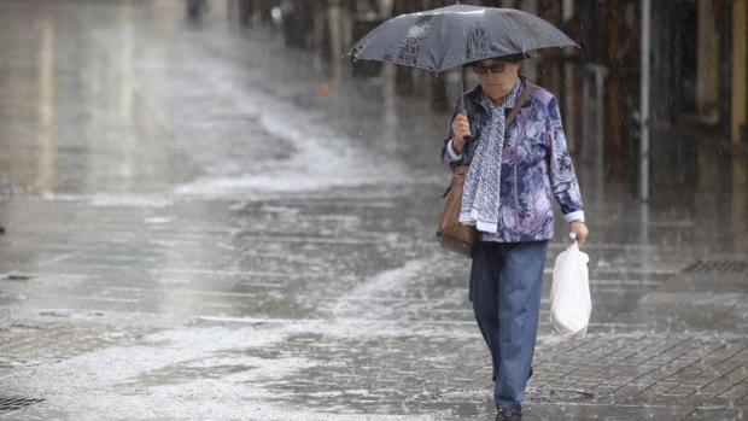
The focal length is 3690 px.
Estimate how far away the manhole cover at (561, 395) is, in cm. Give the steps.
Endpoints: (527, 395), (596, 396)
Physical size ≈ 31.2 cm
Size in the image = √((596 - 527)² + (396 - 395)²) = 69 px
Distance from the camera = focal length × physical size / size in the image = 3690 × 31.2 / 69 = 1668.5 cm
